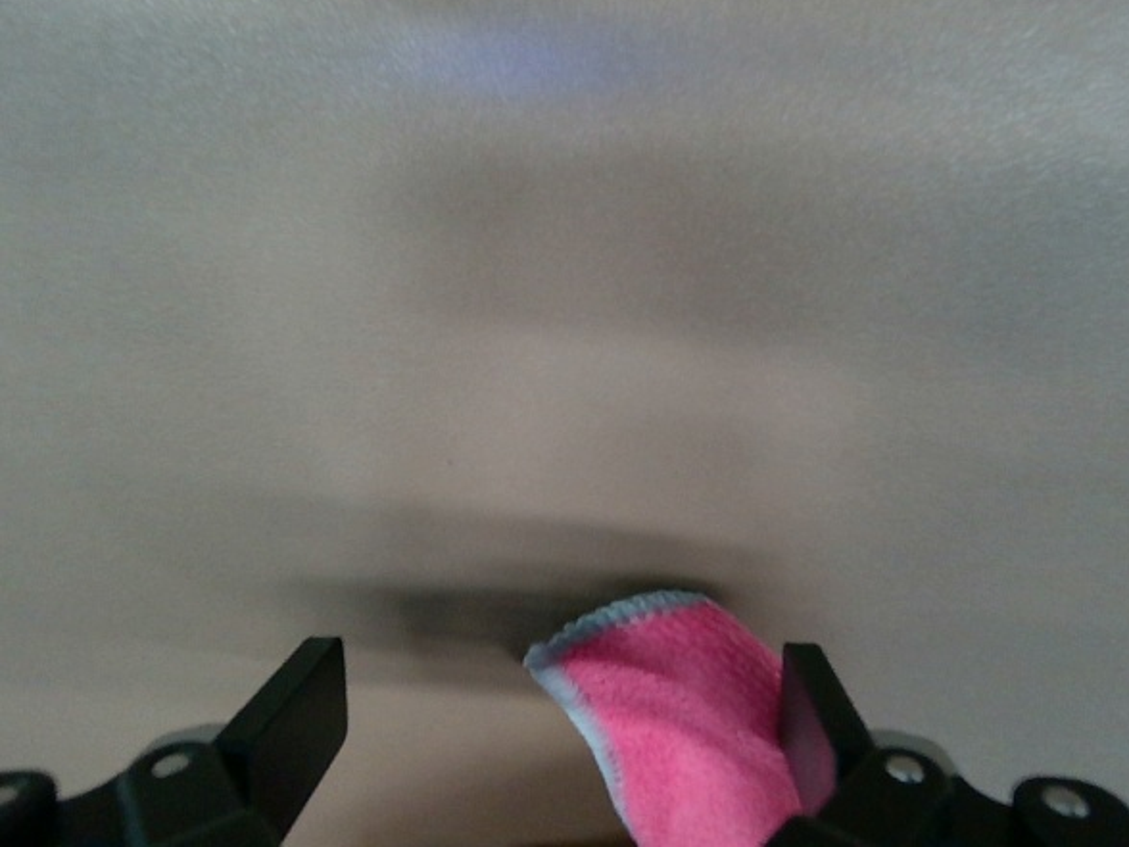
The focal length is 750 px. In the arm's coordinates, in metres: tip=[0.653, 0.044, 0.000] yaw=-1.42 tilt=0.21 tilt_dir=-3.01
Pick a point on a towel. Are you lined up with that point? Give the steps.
Towel: at (663, 682)
Where the gripper would land: (570, 659)
Error right in the picture ≈ 0.020 m
Error up in the picture ≈ 0.005 m, ignoring height (the point only appears below the landing spot because of the viewpoint)
Picture right, in the arm's axes = (cos(yaw), sin(yaw)) = (cos(-1.42), sin(-1.42)) = (0.150, -0.989)
Picture up, in the arm's axes = (-sin(yaw), cos(yaw)) = (0.989, 0.150)
Move = error right · picture right + error up · picture up = 0.020 · (0.150, -0.989) + 0.005 · (0.989, 0.150) = (0.008, -0.019) m
Target = tip + move = (0.653, 0.044) + (0.008, -0.019) = (0.661, 0.025) m
Distance to move = √(0.008² + (-0.019)²) = 0.021 m
Lined up (within 0.02 m)? 0.021 ≥ 0.02, so no
